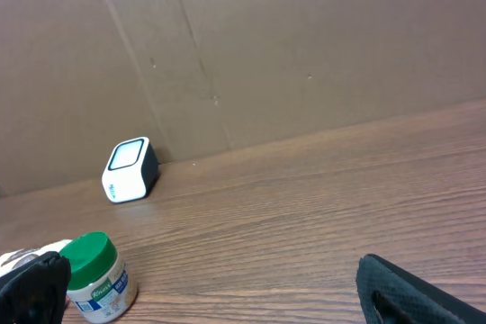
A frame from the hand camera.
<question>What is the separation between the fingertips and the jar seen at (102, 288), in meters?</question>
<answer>roughly 0.265 m</answer>
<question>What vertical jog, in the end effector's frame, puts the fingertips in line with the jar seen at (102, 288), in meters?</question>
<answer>down 0.179 m</answer>
